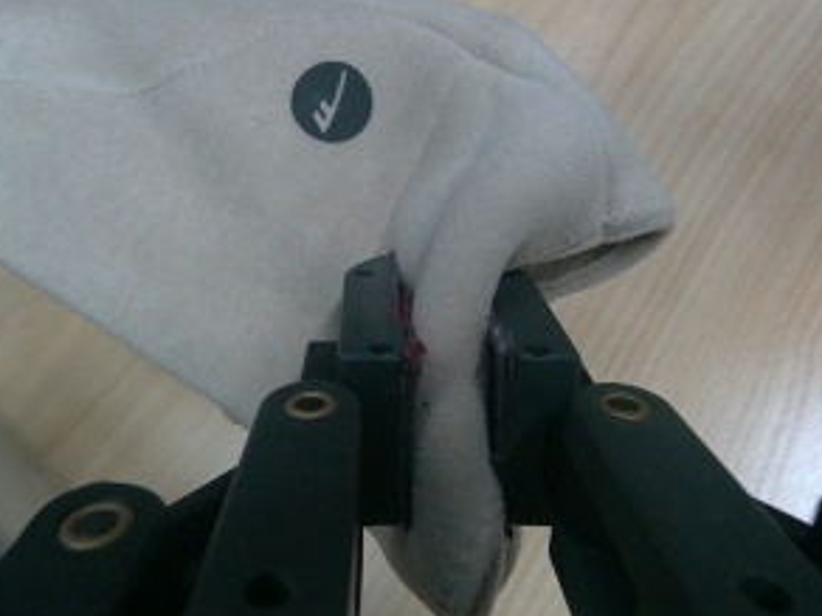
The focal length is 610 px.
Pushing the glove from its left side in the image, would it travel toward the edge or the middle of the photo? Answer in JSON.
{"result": "the middle"}
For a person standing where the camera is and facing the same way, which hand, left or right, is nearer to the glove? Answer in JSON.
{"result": "left"}
